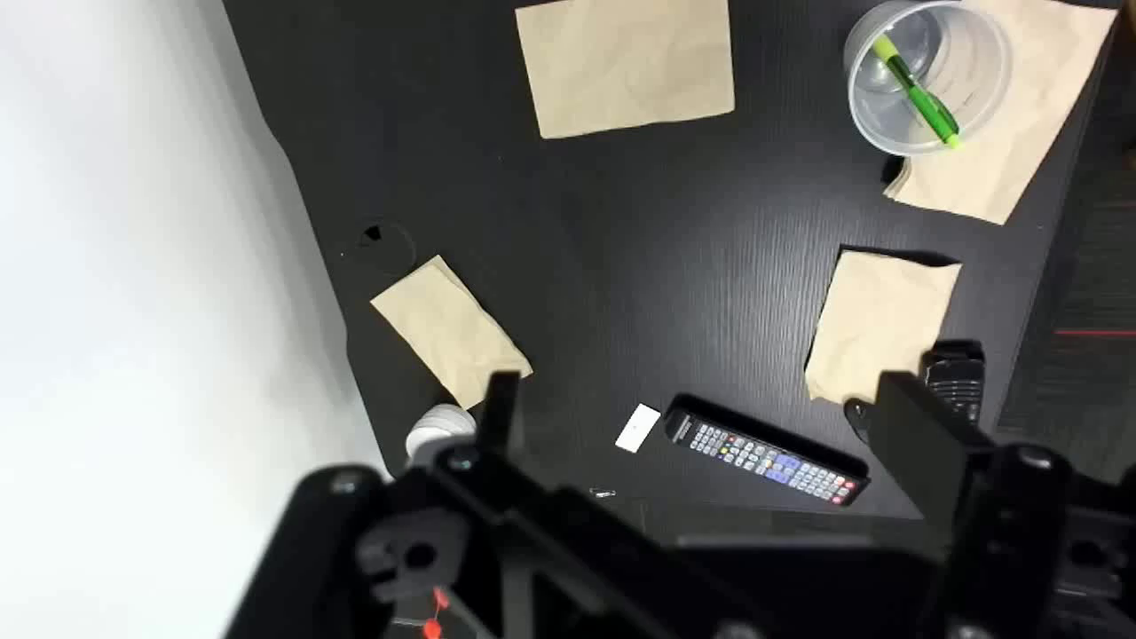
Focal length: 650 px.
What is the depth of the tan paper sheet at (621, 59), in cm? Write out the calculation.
Actual size ≈ 16.4 cm
Opposite edges: (528, 73), (729, 45)
Apparent size = √((729 − 528)² + (73 − 45)²) = 203 px
Distance = focal length × actual size / apparent size = 650 × 16.4 / 203 = 52.5 cm
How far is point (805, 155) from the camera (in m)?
0.542
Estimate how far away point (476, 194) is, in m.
0.618
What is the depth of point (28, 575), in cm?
48.9
